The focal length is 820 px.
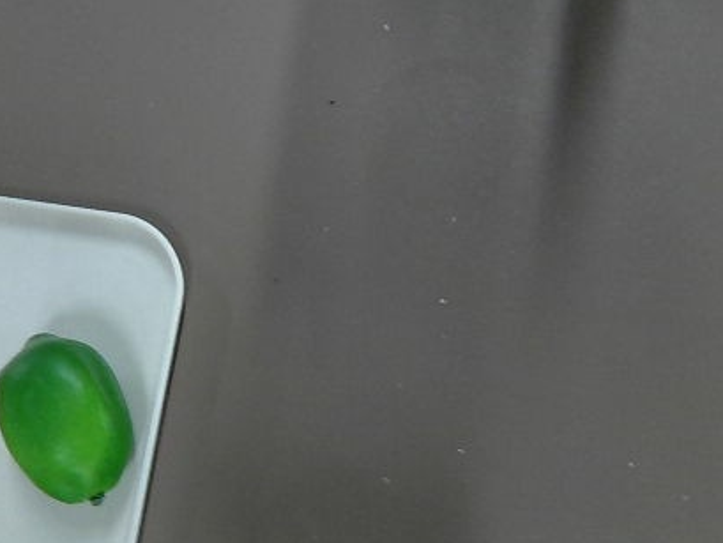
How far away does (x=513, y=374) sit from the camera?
0.350m

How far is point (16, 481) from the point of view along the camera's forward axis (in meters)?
0.366

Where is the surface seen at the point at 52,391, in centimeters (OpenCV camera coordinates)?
(-12.7, 5.0, 33.1)

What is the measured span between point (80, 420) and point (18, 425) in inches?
1.04

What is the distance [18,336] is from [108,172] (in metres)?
0.089

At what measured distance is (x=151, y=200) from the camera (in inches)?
15.25

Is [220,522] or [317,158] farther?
[317,158]

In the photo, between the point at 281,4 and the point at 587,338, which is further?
the point at 281,4

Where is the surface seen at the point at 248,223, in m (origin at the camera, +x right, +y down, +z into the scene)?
(-0.053, -0.022, 0.378)

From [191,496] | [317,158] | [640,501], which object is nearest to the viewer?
[640,501]

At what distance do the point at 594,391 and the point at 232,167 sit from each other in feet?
0.628

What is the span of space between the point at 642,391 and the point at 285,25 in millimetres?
234

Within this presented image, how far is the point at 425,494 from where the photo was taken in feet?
1.130

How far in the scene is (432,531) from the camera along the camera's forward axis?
0.341 m

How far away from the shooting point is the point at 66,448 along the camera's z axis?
330 mm

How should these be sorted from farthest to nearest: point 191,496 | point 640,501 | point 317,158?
1. point 317,158
2. point 191,496
3. point 640,501

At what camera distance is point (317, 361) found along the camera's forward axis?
361 millimetres

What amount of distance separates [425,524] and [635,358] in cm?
11.2

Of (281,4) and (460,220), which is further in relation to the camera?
(281,4)

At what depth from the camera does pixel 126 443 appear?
34.3 centimetres

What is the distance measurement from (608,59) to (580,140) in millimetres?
40

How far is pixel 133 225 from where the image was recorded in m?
0.381

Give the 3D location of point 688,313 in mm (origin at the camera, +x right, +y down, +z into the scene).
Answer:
(136, 18, 345)
